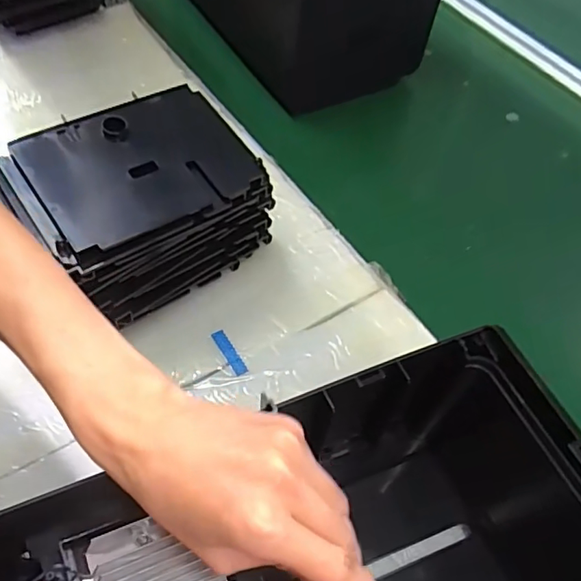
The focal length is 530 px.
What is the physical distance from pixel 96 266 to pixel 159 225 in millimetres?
56

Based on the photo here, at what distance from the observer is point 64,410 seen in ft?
0.780

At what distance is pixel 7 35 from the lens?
752 mm

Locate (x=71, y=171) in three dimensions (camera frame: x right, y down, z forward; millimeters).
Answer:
(-174, -88, 423)

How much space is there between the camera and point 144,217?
16.16 inches

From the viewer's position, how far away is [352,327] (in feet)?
1.651

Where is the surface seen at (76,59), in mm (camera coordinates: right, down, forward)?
(-297, -301, 766)

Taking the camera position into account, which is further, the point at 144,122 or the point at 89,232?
the point at 144,122

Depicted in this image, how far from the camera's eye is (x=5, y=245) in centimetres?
27.9

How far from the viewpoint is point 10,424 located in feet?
1.363

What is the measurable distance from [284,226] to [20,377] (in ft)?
0.964

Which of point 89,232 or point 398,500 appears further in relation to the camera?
point 398,500

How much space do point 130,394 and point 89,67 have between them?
0.658 meters

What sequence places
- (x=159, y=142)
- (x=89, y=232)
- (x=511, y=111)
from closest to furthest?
(x=89, y=232) → (x=159, y=142) → (x=511, y=111)

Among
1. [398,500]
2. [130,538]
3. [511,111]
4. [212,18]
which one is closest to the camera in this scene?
[130,538]

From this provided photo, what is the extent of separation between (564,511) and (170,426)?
315 millimetres

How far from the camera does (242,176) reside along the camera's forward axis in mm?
447

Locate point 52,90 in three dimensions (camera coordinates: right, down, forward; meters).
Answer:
(-0.334, -0.265, 0.766)

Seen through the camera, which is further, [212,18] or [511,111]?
[212,18]

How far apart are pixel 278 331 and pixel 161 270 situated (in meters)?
0.119

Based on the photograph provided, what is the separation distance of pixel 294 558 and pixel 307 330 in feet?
0.998

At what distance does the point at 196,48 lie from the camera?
33.64 inches

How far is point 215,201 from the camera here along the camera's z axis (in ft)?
1.407
